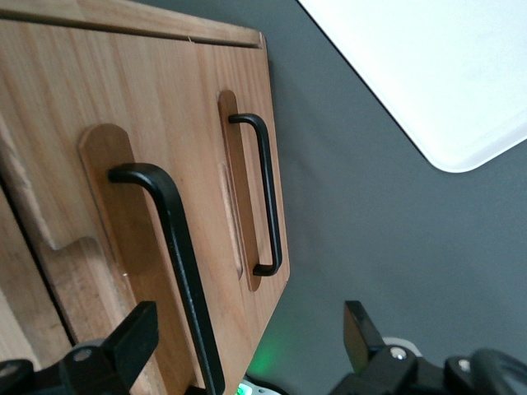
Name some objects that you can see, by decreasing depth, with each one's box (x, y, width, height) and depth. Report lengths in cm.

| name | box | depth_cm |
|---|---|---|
| white tray | [299, 0, 228, 173] | 31.7 |
| wooden cabinet | [0, 0, 289, 394] | 13.9 |
| wooden cabinet | [0, 191, 71, 178] | 13.0 |

